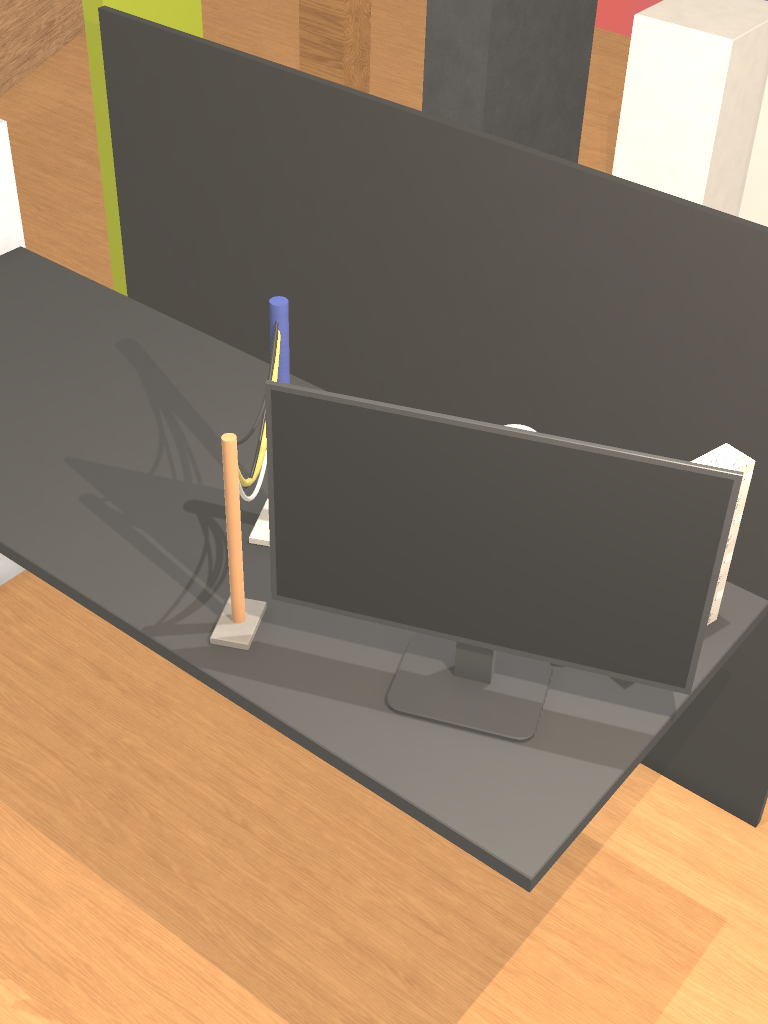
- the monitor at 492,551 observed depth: 1.8 metres.
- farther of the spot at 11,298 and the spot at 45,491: The spot at 11,298.
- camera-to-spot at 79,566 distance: 2.2 metres.
